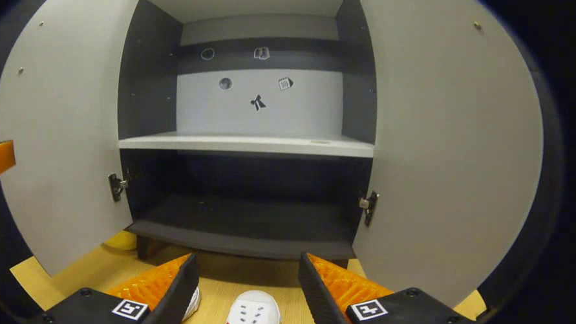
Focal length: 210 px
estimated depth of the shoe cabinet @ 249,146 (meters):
0.302
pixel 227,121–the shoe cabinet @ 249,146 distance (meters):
0.298
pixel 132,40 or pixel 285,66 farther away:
pixel 285,66
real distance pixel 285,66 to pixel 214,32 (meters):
0.255
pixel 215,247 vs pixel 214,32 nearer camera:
pixel 215,247
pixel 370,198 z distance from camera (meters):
0.294
